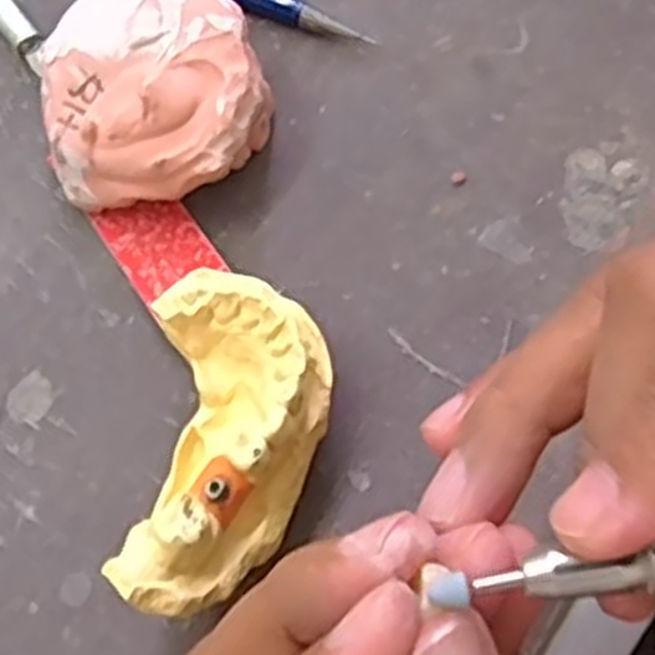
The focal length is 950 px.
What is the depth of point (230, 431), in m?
0.185
